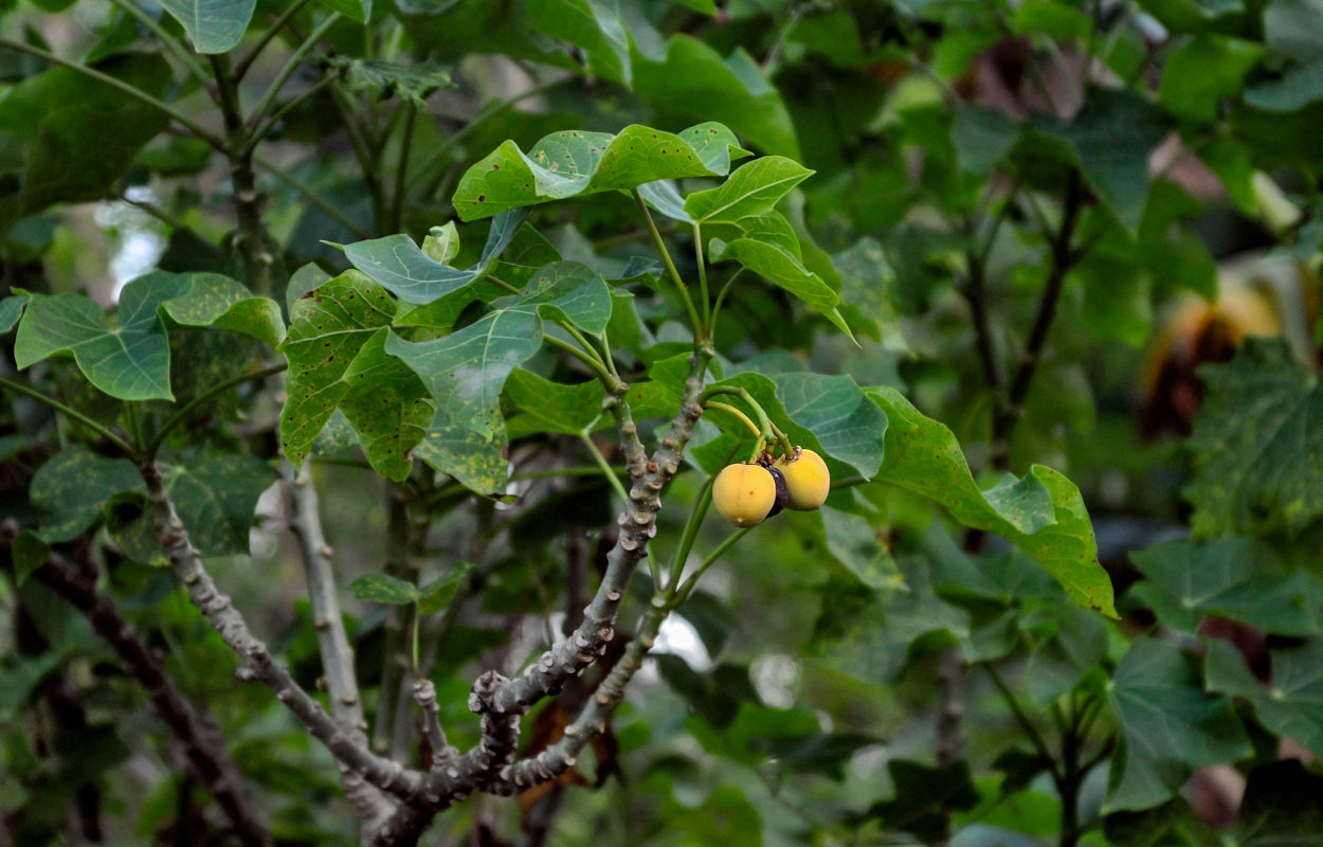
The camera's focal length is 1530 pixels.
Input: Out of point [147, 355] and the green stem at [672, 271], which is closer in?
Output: the green stem at [672, 271]
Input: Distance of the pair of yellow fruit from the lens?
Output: 63.8 cm
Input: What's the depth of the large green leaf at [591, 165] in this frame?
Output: 63.2 cm
